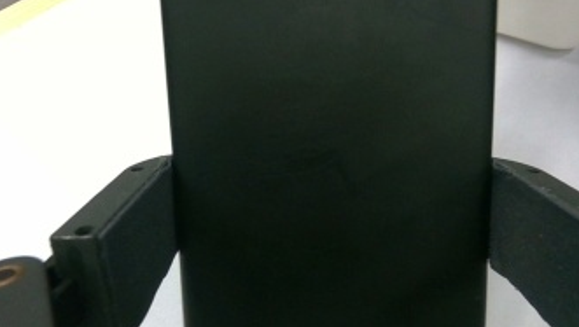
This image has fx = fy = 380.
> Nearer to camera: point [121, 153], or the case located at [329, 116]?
The case located at [329, 116].
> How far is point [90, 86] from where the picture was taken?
10.4 inches.
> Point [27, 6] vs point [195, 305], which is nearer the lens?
Point [195, 305].
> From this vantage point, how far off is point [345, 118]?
3.2 inches.
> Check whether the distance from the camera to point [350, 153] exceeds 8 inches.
No.
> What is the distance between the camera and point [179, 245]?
3.4 inches.
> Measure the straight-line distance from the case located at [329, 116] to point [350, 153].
0.4 inches.
